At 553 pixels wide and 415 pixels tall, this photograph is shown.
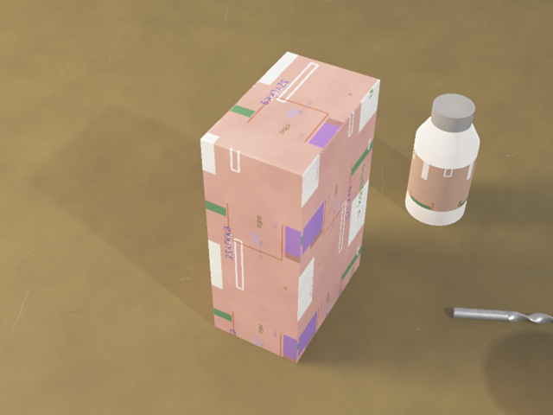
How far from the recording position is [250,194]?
17.51 inches

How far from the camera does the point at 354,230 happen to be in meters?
0.546

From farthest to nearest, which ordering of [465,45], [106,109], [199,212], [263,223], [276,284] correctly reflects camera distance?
[465,45] → [106,109] → [199,212] → [276,284] → [263,223]

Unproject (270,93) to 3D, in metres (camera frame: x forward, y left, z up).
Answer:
(0.467, 0.003, 0.067)

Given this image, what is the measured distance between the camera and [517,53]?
2.643 ft

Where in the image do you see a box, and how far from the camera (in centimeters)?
(288, 200), 43.2 centimeters

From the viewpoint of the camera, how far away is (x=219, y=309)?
0.533 metres

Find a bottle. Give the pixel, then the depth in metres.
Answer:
(443, 162), 0.580 metres

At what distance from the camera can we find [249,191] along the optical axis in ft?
1.455

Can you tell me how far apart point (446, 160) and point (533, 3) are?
390 mm

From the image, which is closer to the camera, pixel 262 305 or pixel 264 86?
pixel 264 86

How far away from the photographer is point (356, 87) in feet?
1.548

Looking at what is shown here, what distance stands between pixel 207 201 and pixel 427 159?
19.5 centimetres

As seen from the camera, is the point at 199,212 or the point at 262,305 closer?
the point at 262,305

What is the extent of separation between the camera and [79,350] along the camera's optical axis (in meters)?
0.535

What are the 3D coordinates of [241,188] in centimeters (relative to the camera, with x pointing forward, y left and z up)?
(44.5, 2.0, 1.1)

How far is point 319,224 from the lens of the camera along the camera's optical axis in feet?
1.535

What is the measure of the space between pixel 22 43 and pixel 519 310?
55.5 cm

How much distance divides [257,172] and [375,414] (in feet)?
0.590
